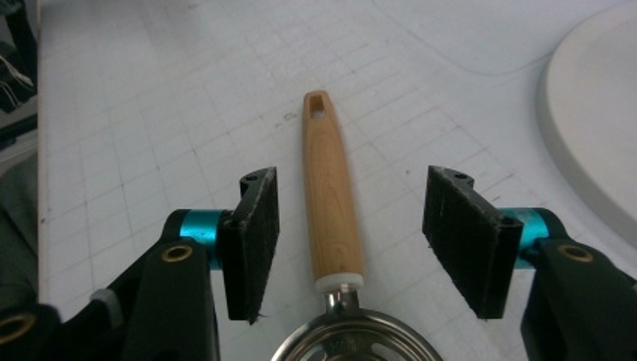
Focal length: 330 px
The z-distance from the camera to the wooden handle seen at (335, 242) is 13.7 centimeters.
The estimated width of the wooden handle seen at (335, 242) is 2.2 centimeters.
